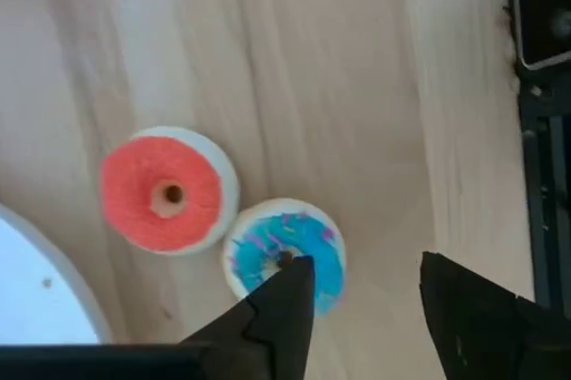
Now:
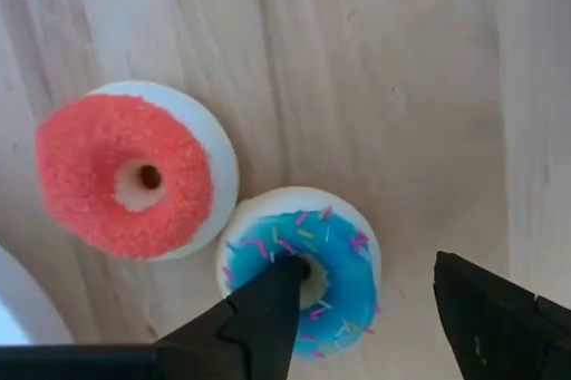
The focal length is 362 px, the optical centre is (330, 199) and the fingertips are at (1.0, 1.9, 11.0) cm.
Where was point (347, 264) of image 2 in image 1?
[319, 250]
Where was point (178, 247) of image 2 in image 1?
[196, 242]
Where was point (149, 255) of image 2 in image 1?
[174, 248]
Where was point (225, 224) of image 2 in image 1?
[230, 224]
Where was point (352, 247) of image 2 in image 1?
[323, 238]
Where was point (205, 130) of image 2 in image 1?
[216, 159]
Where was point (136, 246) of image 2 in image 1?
[165, 242]
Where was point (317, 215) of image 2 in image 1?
[296, 217]
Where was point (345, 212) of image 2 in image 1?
[316, 214]
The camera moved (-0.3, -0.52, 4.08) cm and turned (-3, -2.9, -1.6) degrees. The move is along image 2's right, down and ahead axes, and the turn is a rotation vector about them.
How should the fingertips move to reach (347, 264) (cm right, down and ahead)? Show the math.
In image 1: (319, 250)
Lens distortion: small
With the camera's turn undone = (319, 250) rotated by (3, 2.9, 1.6) degrees = (336, 231)
Shift in y = 231 - 264 = -33 px
Pixels from centre = 231 - 199 = 32 px
Depth = (focal length * move down - pixels from centre * move ahead) / shift = (362 * (-0.52) - 32 * 4.08) / (-33) = (-188.24 - 130.56) / (-33) = -318.8 / (-33) = 9.7 cm
Right of the camera = (x - centre x) * depth / focal length = (347 - 330) * 9.7 / 362 = 0.5 cm
Down from the camera = (y - centre y) * depth / focal length = (264 - 199) * 9.7 / 362 = 1.7 cm
Offset = (right, down, depth) - fingertips = (0.5, 1.7, 9.7) - (1.0, 1.9, 11.0) = (-0.5, -0.2, -1.3) cm
Between the fingers? yes
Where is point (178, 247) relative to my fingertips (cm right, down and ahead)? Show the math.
In image 1: (196, 242)
Lens distortion: small
With the camera's turn undone = (196, 242) rotated by (3, 2.9, 1.6) degrees = (216, 219)
Shift in x = 216 - 178 = 38 px
Pixels from centre = 216 - 330 = -114 px
Depth = (focal length * move right - pixels from centre * move ahead) / shift = (362 * (-0.3) - (-114) * 4.08) / 38 = (-108.6 - (-465.12)) / 38 = 356.52 / 38 = 9.4 cm
Right of the camera = (x - centre x) * depth / focal length = (178 - 330) * 9.4 / 362 = -3.9 cm
Down from the camera = (y - centre y) * depth / focal length = (247 - 199) * 9.4 / 362 = 1.2 cm
Offset = (right, down, depth) - fingertips = (-3.9, 1.2, 9.4) - (1.0, 1.9, 11.0) = (-4.9, -0.7, -1.6) cm
Between the fingers? maybe
